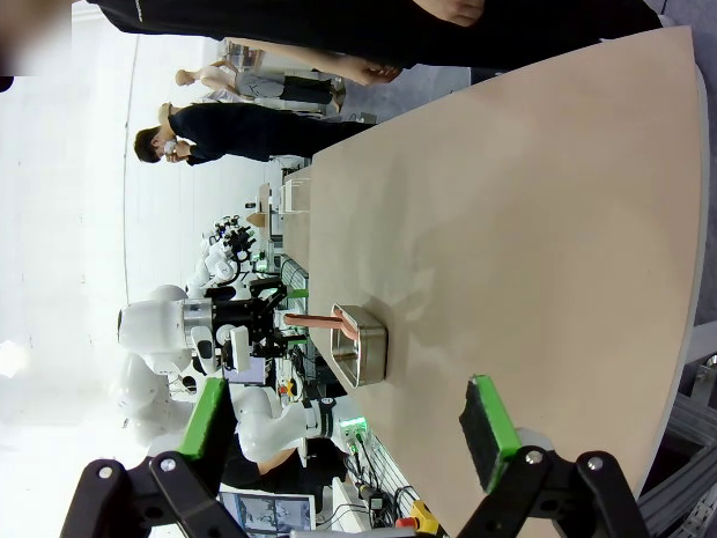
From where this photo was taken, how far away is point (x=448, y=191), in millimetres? It's roughly 531 mm from the lens.
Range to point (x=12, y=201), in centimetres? Close to 373.0 cm.
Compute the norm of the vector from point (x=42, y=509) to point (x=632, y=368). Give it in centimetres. About 499.6 cm.
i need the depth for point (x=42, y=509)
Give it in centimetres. Around 290.0 cm.
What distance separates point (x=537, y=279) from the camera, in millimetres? It's roughly 376 mm from the lens.
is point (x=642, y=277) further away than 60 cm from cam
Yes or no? no
